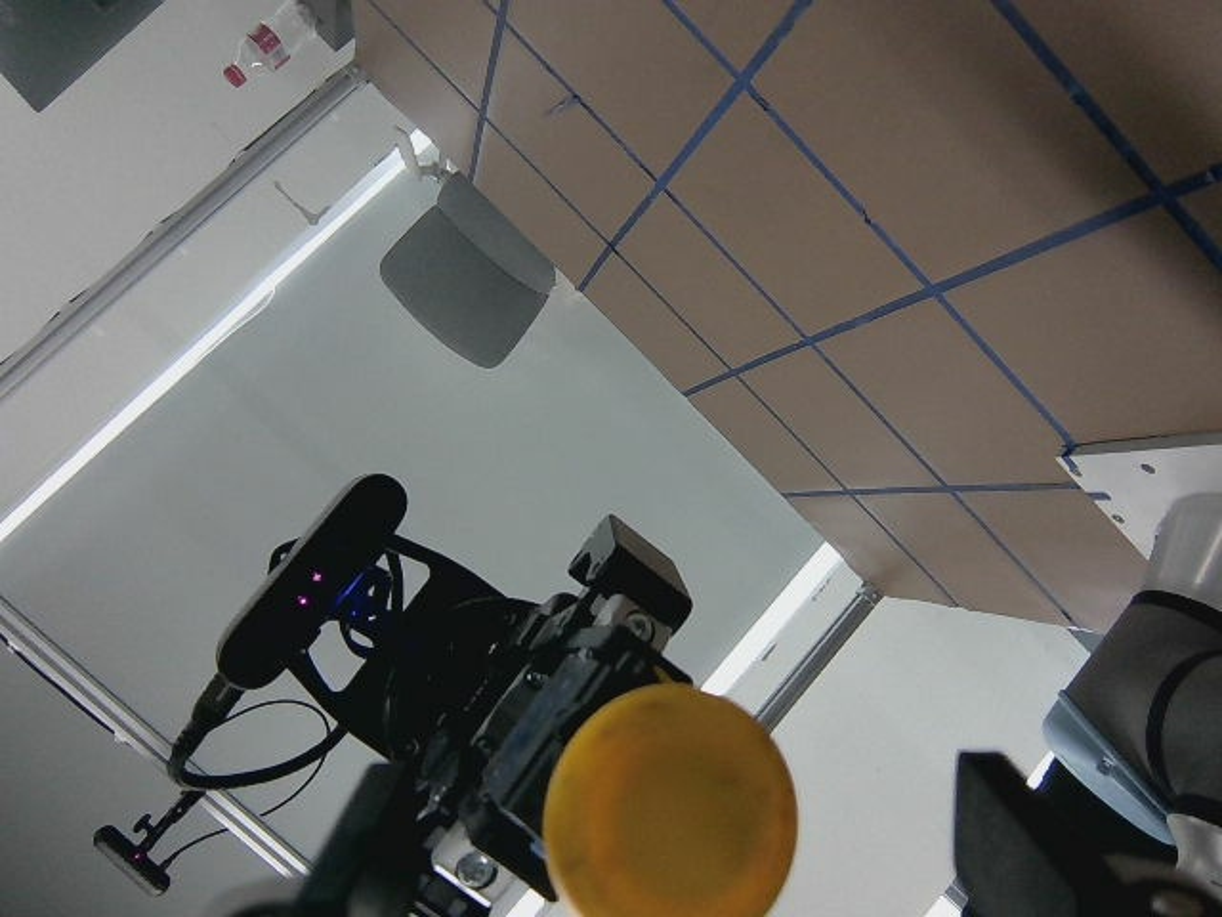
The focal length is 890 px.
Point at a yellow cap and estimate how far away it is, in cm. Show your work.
Pixel: (673, 807)
Edges: (547, 800), (795, 800)
Apparent size = 795 - 547 = 248 px
Actual size: about 5.3 cm
Depth = focal length * actual size / apparent size = 890 * 5.3 / 248 = 19.0 cm
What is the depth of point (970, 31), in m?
0.541
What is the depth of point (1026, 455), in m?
0.869
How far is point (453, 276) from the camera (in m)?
2.261
